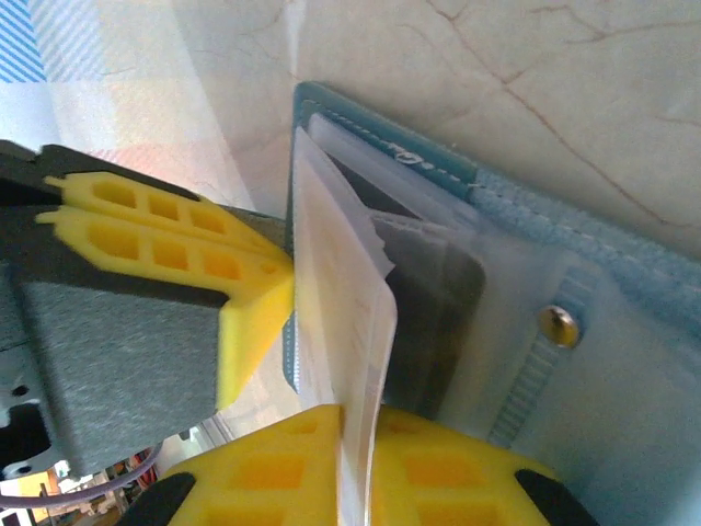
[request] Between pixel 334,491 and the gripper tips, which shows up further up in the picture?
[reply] the gripper tips
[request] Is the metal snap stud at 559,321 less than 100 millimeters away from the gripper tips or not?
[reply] yes
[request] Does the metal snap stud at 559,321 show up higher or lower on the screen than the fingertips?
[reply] higher
